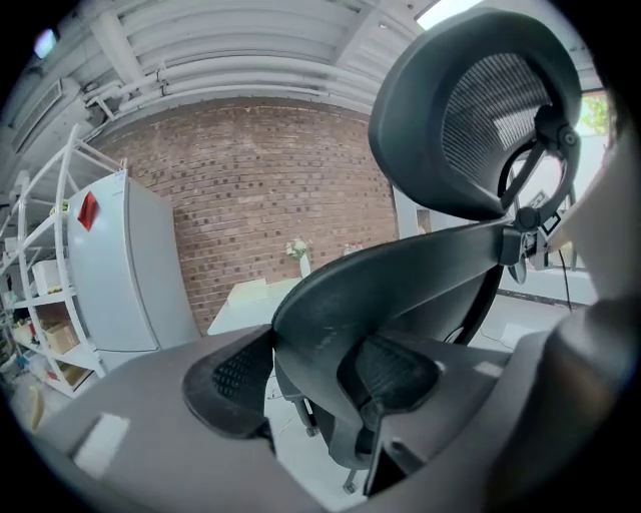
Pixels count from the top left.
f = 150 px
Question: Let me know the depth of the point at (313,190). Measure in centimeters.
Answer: 128.9 cm

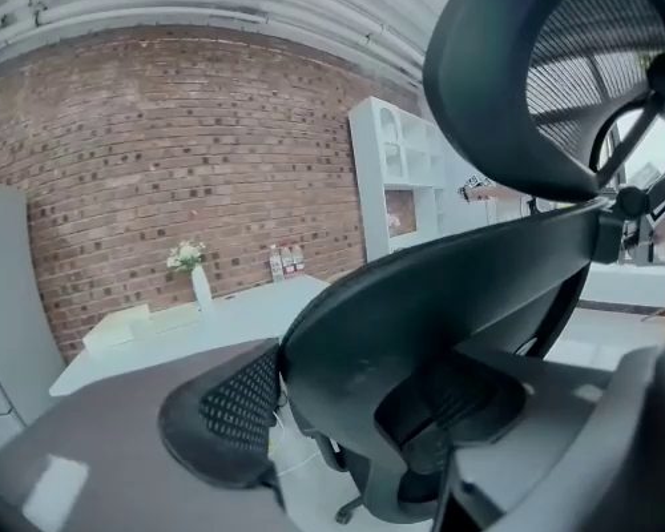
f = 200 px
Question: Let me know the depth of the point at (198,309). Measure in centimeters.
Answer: 93.2 cm

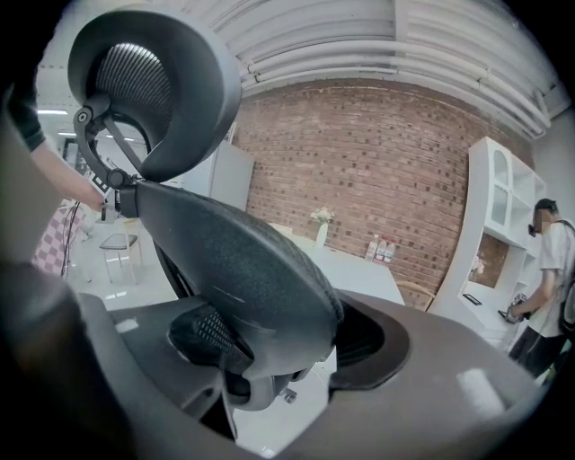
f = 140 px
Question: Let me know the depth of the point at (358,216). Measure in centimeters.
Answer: 108.6 cm

